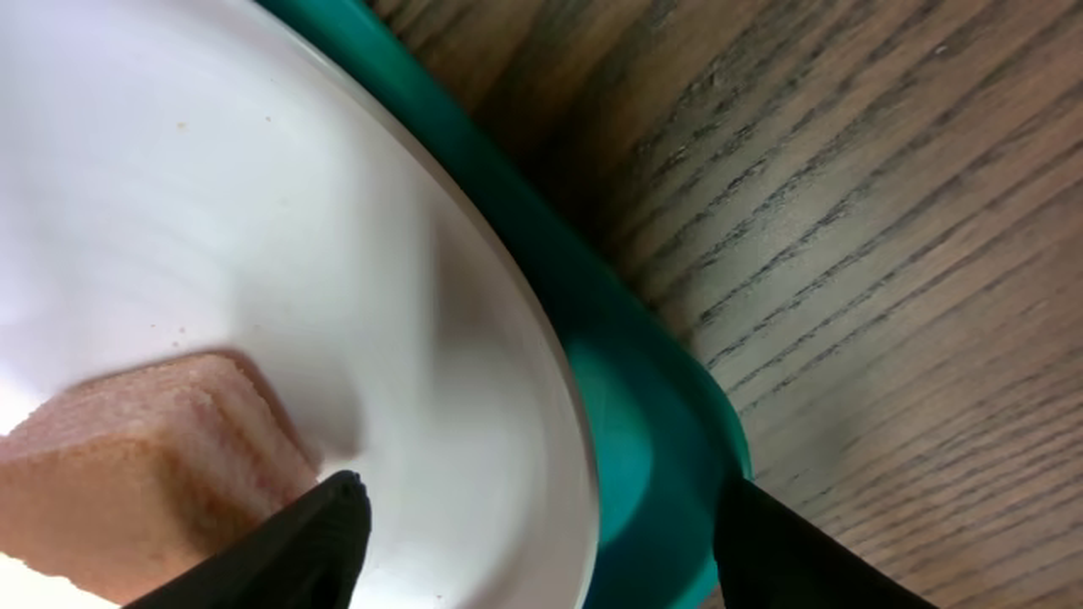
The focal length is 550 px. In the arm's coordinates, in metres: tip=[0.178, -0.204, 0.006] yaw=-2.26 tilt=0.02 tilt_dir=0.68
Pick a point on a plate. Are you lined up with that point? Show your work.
Plate: pixel (234, 217)
Where the gripper would land: (538, 474)
Error right in the picture ≈ -0.047 m
Error up in the picture ≈ 0.046 m
Picture right, in the arm's axes = (cos(yaw), sin(yaw)) = (cos(-2.26), sin(-2.26)) = (-0.636, -0.772)
Picture up, in the arm's axes = (-sin(yaw), cos(yaw)) = (0.772, -0.636)
Move = error right · picture right + error up · picture up = -0.047 · (-0.636, -0.772) + 0.046 · (0.772, -0.636) = (0.065, 0.007) m
Goal = tip + move = (0.178, -0.204) + (0.065, 0.007) = (0.243, -0.197) m
Length of the move = √(0.065² + 0.007²) = 0.065 m
Lined up (within 0.02 m)? 0.065 ≥ 0.02, so no
